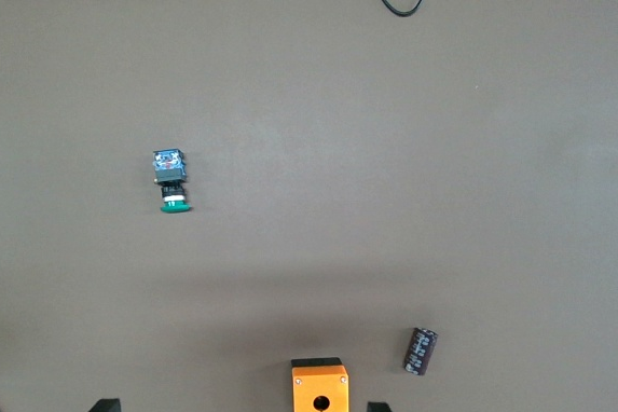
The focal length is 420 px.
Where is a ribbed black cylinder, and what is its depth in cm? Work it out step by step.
Location: (422, 352)
Edges: (412, 373), (427, 328)
Apparent size = sqrt((427 - 412)**2 + (373 - 328)**2) = 47 px
Physical size ~ 6.7 cm
Distance = focal length * physical size / apparent size = 420 * 6.7 / 47 = 59.9 cm
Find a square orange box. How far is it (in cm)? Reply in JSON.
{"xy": [320, 397], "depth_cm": 56.4}
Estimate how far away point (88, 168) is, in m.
0.563
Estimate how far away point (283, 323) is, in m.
0.596
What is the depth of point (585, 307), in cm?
59.7
